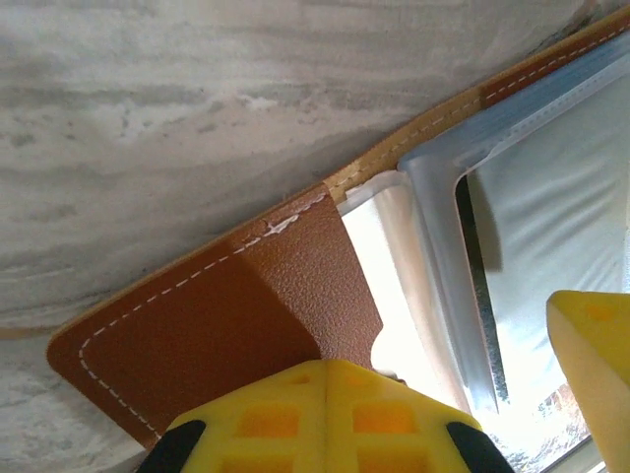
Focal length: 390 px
Say the depth of the point at (582,212). (Unit: cm)
9.7
Work out how far the point at (199,381) is from the camera's viewpoint. (Unit: cm)
8.1
How far does the camera sit from the point at (31,191) in cm?
6.2
How much more distant from the viewpoint is the point at (390,375) than the point at (347,415) in cm?
3.9
Give me the range from the camera to the point at (36,383). (Unit: cm)
7.3
need distance the point at (582,212) to the point at (390,375)
(Unit: cm)
6.5
